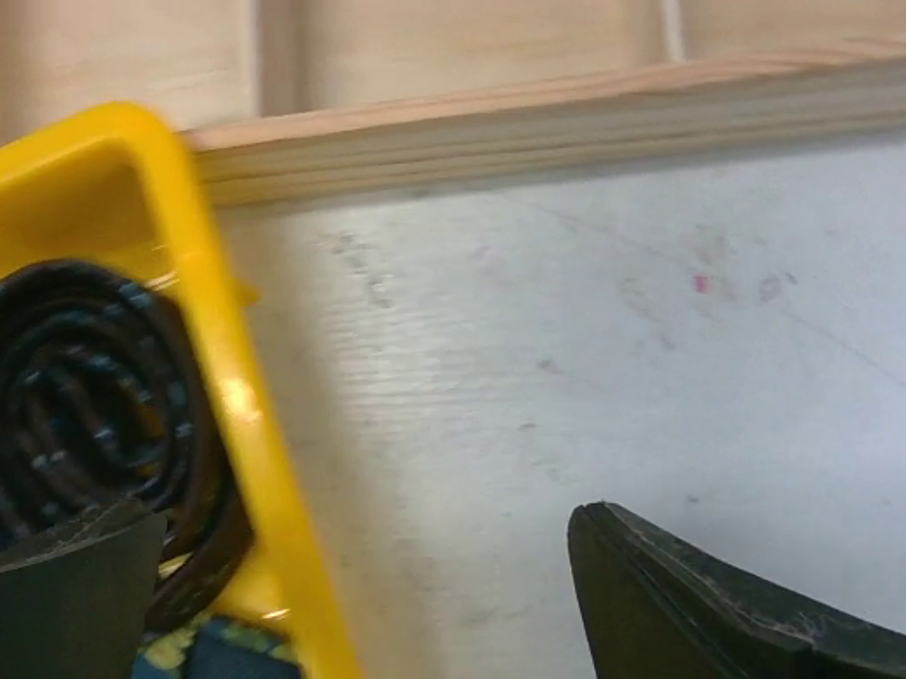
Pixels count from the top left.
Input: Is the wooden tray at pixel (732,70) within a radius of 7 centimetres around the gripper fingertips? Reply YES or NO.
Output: NO.
